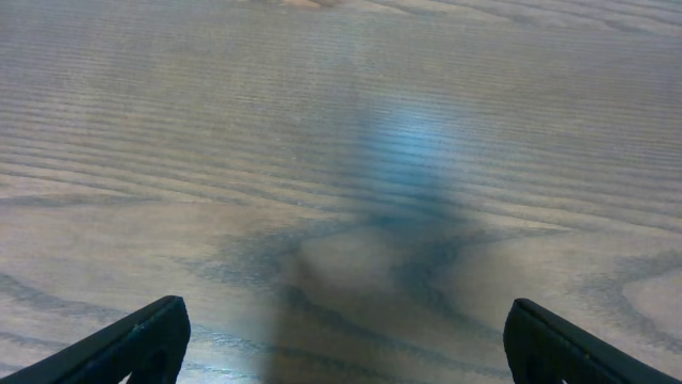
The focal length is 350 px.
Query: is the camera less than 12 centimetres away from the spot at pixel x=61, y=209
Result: no
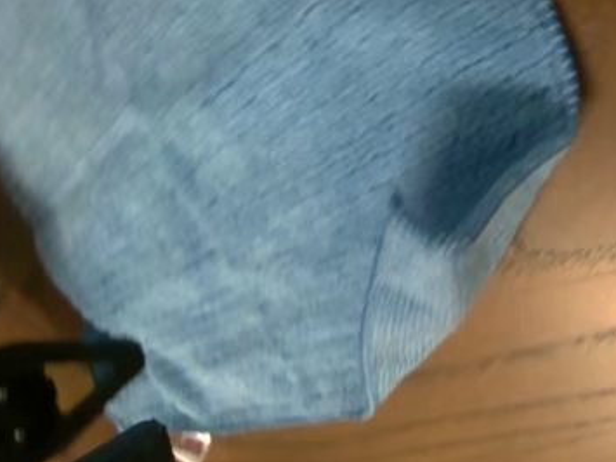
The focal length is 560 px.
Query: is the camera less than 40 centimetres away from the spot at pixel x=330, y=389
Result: yes
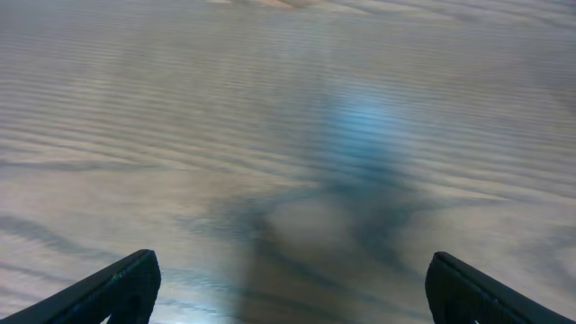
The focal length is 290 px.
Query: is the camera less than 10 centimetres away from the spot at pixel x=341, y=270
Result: no
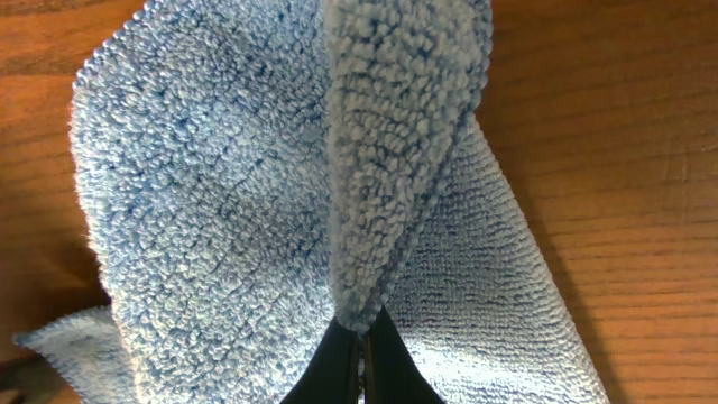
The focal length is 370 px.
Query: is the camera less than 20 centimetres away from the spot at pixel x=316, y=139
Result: yes
